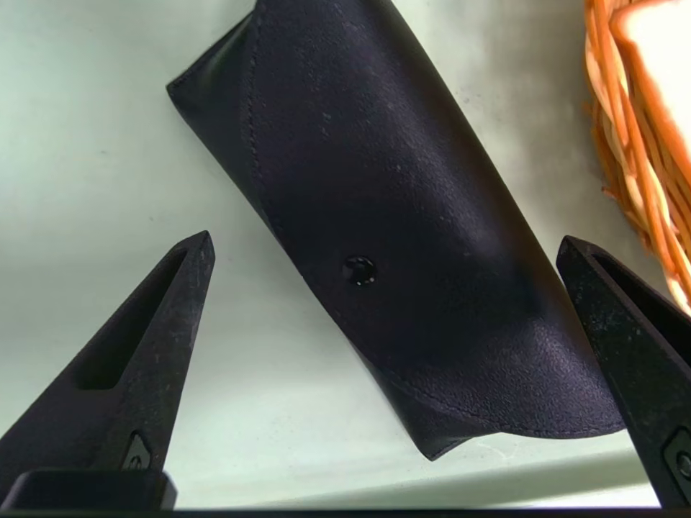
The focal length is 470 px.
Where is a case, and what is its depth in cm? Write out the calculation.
Position in the image: (391, 237)
Edge pixels: (319, 300), (497, 173)
Size in pixels = √((497 - 319)² + (300 - 173)²) = 219 px
Physical size ≈ 6.5 cm
Depth = focal length · physical size / size in pixels = 470 · 6.5 / 219 = 13.9 cm
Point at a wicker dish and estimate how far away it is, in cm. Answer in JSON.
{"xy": [645, 180], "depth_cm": 11.5}
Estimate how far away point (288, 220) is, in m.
0.137
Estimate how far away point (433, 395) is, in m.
0.147
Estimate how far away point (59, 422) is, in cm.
6.6
